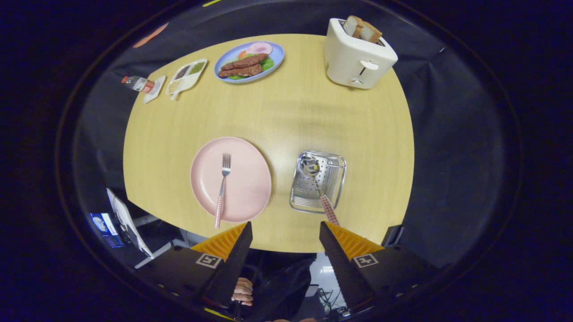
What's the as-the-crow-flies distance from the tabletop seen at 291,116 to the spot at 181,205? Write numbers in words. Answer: forty-two centimetres
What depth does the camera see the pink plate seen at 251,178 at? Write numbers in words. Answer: thirty centimetres
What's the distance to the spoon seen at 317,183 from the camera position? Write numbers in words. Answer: thirty centimetres
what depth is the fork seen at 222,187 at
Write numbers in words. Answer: thirty centimetres
